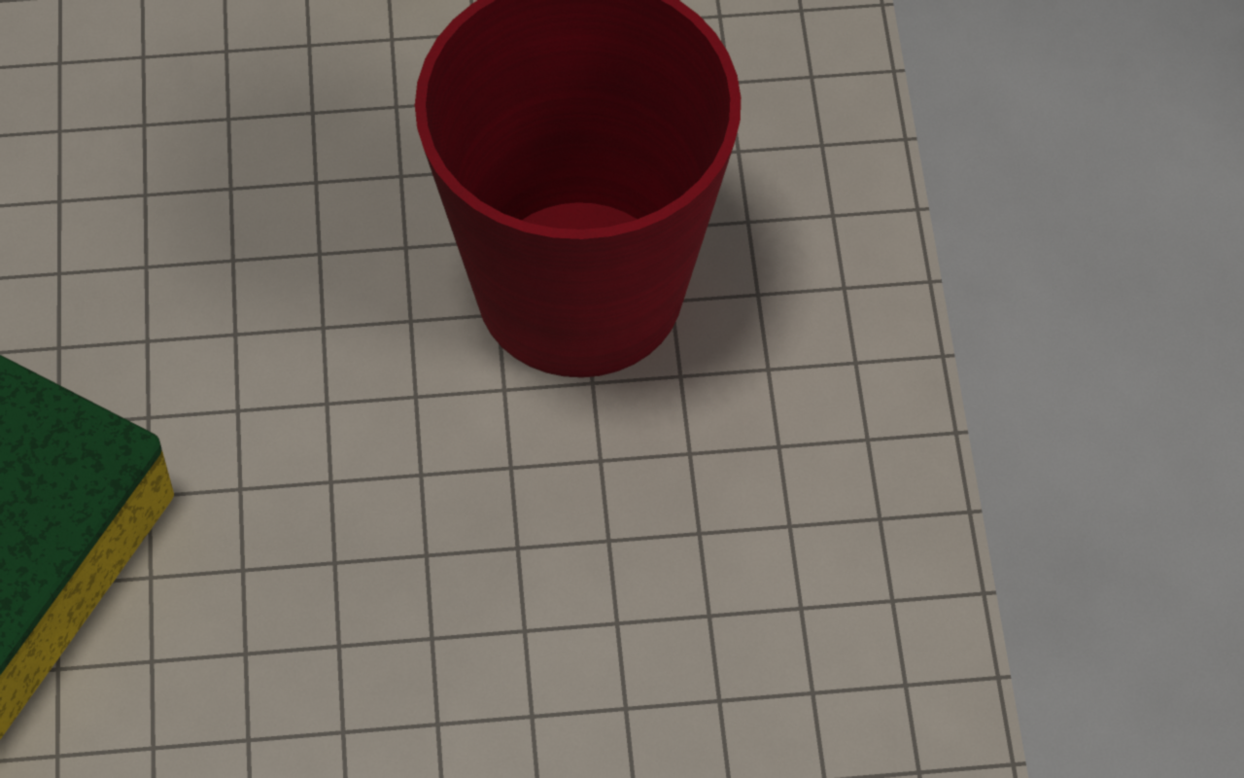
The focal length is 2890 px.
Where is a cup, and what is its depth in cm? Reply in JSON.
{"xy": [578, 159], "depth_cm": 86.4}
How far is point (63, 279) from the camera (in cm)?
86.9
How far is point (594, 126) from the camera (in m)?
0.852
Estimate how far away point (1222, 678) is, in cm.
80.8
